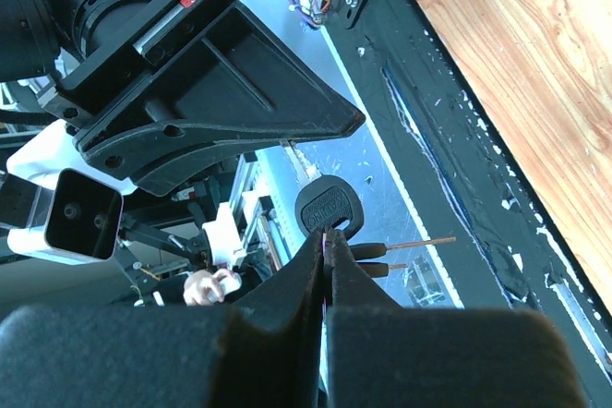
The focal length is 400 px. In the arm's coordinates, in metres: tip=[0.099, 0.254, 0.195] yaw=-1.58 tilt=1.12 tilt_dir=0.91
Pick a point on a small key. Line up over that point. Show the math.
Small key: at (328, 207)
Spot straight below the gripper: (594, 172)
Error right in the image ≈ -0.003 m
Error up in the image ≈ 0.011 m (as if seen from straight overhead; perspective puts the point's pixel below the landing spot)
Image right, in the arm's axes = (cos(yaw), sin(yaw)) = (cos(-1.58), sin(-1.58)) = (-0.009, -1.000)
Image up, in the arm's axes = (-sin(yaw), cos(yaw)) = (1.000, -0.009)
Move = error right × image right + error up × image up = -0.003 × (-0.009, -1.000) + 0.011 × (1.000, -0.009) = (0.011, 0.003) m
New position = tip + move = (0.099, 0.254) + (0.011, 0.003) = (0.110, 0.257) m
Length of the move = √(0.011² + 0.003²) = 0.011 m
Lined up already (within 0.02 m)? 0.011 < 0.02, so yes
